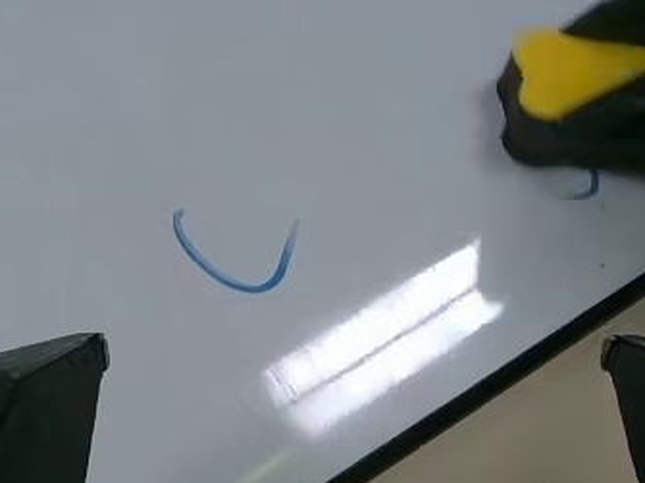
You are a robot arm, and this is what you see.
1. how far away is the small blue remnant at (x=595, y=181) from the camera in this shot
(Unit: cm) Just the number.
23.5
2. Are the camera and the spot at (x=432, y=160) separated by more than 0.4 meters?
nope
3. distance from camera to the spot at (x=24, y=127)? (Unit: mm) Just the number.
206
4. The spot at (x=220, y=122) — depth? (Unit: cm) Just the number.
21.9
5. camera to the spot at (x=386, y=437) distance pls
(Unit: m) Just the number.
0.186
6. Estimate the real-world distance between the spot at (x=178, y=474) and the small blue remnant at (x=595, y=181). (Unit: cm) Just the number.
15.0
